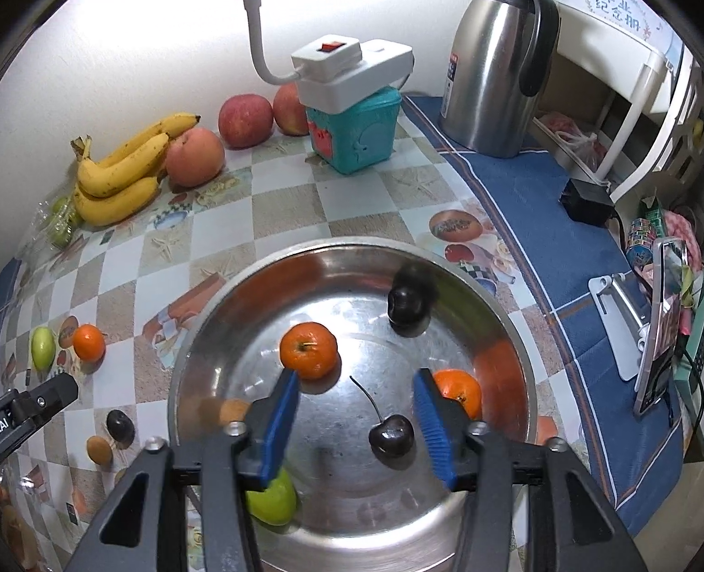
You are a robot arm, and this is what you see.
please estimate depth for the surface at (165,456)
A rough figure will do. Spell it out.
fifty-seven millimetres

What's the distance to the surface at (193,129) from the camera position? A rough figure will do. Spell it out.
two hundred forty-nine millimetres

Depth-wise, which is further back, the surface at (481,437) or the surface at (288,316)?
the surface at (288,316)

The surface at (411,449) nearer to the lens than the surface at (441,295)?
yes

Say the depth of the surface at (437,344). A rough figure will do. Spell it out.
one hundred ninety-two millimetres

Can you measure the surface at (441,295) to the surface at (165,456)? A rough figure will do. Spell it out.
one hundred eighty-four millimetres

